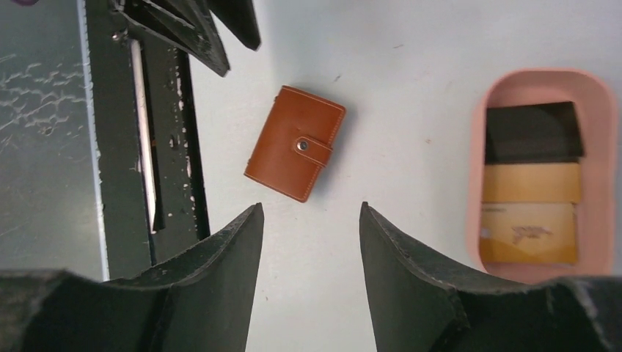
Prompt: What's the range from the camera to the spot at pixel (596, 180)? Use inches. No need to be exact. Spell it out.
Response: eleven inches

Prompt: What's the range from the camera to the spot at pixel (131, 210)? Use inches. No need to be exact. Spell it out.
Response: fourteen inches

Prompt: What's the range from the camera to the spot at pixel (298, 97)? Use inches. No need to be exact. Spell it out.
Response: thirteen inches

